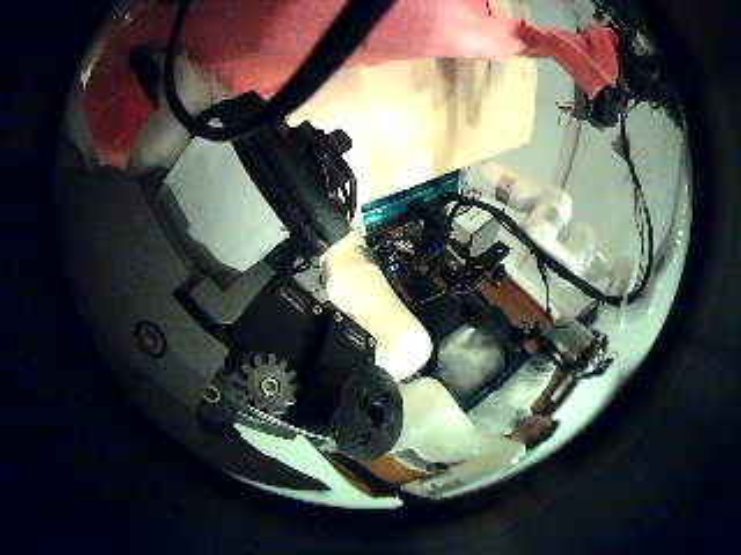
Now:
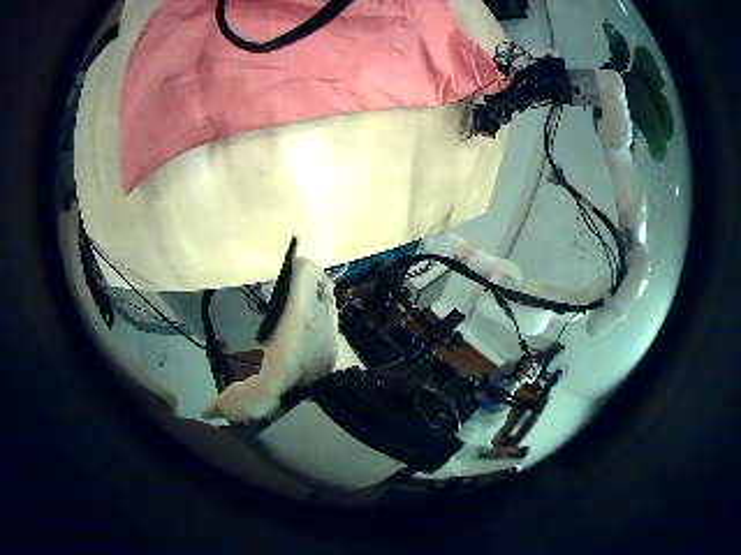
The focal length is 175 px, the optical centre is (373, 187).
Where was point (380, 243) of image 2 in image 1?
[415, 173]
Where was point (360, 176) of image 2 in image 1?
[373, 106]
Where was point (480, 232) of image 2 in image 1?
[530, 168]
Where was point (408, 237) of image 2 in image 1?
[443, 167]
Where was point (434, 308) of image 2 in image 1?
hidden
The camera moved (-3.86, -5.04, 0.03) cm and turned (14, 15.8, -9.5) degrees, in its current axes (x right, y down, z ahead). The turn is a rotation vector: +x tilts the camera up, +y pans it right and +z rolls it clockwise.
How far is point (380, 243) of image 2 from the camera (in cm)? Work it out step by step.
In image 1: (415, 173)
Lens distortion: small
Without the rotation = (415, 173) rotated by (-14, -15.8, 9.5) degrees = (364, 219)
Disparity in y = 219 - 243 = -24 px
Pixels from centre = 219 - 187 = 32 px
Depth = (focal length · move down - pixels from centre · move ahead) / disparity = (175 · (-5.04) - 32 · 0.03) / (-24) = (-882 - 0.96) / (-24) = -882.96 / (-24) = 36.8 cm
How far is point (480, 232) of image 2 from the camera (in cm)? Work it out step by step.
In image 1: (530, 168)
Lens distortion: too large to triangulate
Estimated depth ≈ 115.4 cm
